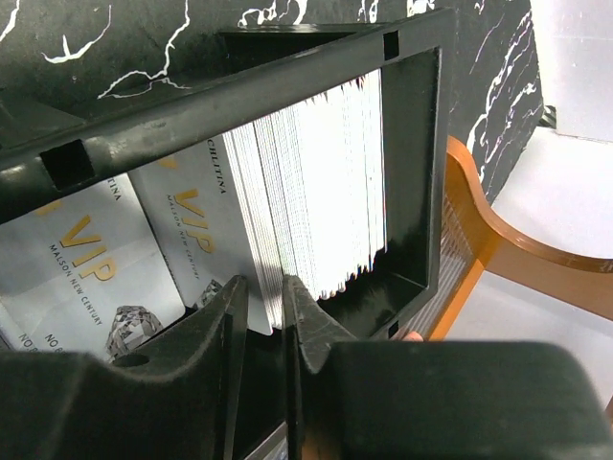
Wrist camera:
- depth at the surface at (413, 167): 15.9 cm
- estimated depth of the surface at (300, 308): 10.6 cm
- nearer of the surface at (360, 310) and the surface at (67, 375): the surface at (67, 375)
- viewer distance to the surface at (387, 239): 18.6 cm
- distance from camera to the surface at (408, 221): 17.5 cm
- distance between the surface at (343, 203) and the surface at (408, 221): 3.5 cm
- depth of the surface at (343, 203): 15.5 cm
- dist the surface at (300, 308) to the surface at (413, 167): 8.0 cm
